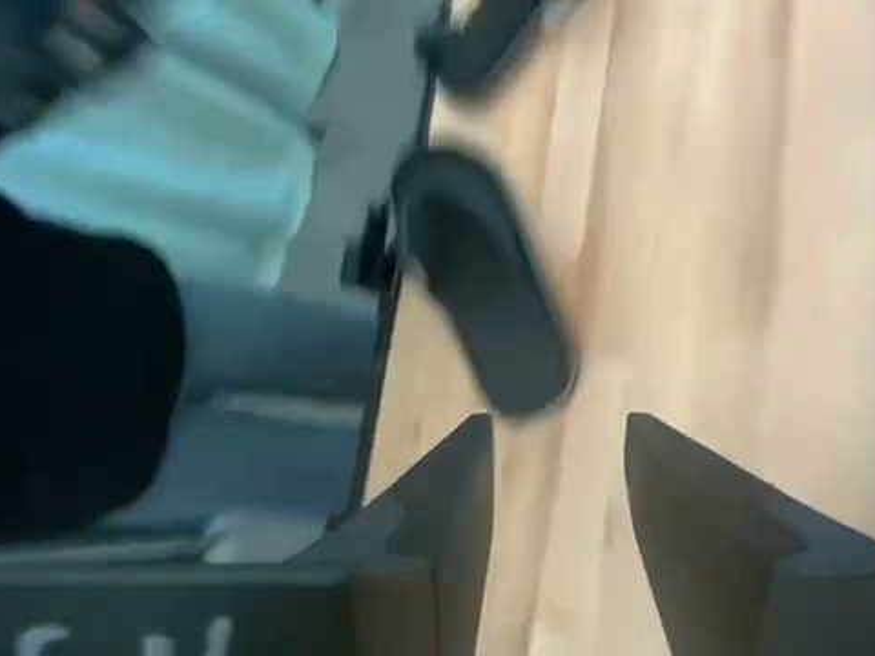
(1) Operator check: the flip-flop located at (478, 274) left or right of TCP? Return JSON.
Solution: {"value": "left"}
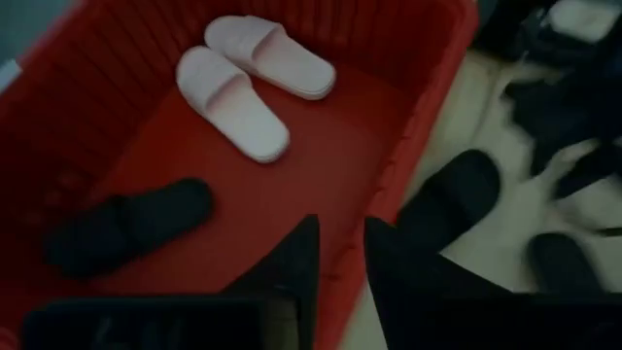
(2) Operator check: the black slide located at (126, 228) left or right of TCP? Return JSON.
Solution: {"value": "left"}
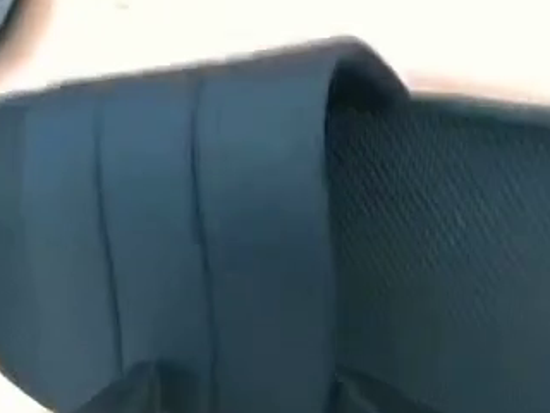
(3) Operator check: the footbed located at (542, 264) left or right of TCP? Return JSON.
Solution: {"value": "right"}
